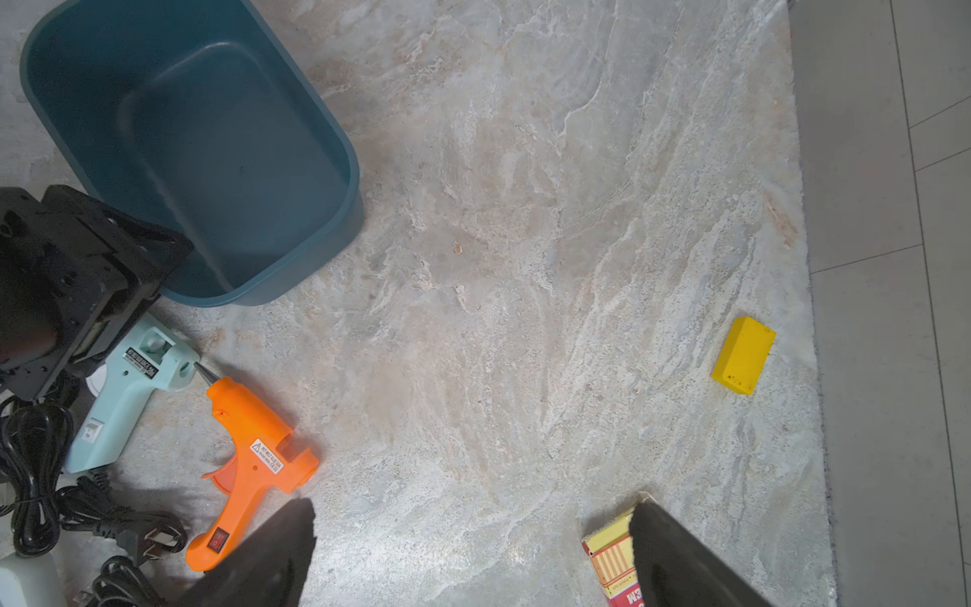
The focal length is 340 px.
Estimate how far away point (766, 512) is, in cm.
30.4
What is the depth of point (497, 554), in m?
0.289
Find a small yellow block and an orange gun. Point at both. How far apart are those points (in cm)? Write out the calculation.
Small yellow block: pixel (750, 338), depth ≈ 30.6 cm
Orange gun: pixel (258, 469), depth ≈ 27.0 cm
Gap in the image plane ≈ 43.2 cm
Depth gap = 30.6 - 27.0 = 3.6 cm
Total distance = sqrt(gap in the image plane^2 + depth gap^2) = sqrt(43.2^2 + 3.6^2) = 43.3 cm
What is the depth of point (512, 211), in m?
0.323
